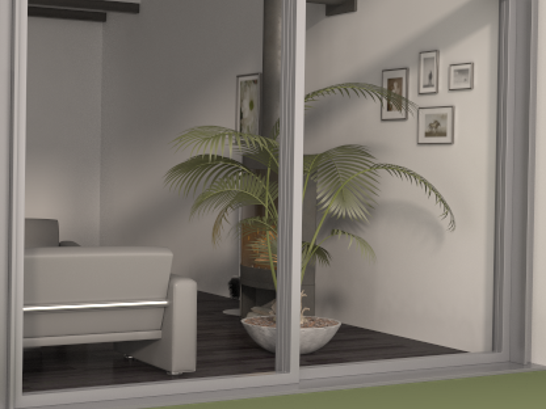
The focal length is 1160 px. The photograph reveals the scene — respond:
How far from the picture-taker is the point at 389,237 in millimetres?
8121

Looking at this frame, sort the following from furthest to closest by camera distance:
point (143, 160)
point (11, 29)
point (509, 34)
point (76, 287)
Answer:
point (143, 160)
point (509, 34)
point (76, 287)
point (11, 29)

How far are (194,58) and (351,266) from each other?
3.11 metres

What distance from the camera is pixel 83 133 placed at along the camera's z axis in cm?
1257

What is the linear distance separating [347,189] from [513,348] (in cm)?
175

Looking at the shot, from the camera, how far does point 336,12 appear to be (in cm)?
863

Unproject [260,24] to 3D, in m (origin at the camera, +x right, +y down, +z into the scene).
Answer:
(-0.10, -1.50, 9.65)

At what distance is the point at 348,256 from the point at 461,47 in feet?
6.19

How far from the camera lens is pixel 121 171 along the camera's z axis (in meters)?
12.2

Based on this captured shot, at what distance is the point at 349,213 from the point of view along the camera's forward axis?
8.12 meters

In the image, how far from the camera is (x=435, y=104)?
768cm

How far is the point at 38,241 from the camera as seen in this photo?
28.9 ft

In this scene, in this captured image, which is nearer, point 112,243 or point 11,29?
point 11,29

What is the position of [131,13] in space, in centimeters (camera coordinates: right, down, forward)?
(-144, -195, 1182)

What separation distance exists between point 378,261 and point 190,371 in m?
2.31

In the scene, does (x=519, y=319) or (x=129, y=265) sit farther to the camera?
(x=519, y=319)

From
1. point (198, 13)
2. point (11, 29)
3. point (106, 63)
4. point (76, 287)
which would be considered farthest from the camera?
point (106, 63)

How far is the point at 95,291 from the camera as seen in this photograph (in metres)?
6.07

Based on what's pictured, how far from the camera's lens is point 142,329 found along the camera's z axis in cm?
630

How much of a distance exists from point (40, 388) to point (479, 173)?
306 cm

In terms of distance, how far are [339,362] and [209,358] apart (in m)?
0.77

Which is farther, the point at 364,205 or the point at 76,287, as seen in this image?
the point at 364,205

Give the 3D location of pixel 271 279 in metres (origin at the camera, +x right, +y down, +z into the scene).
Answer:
(-0.02, 0.53, 8.14)
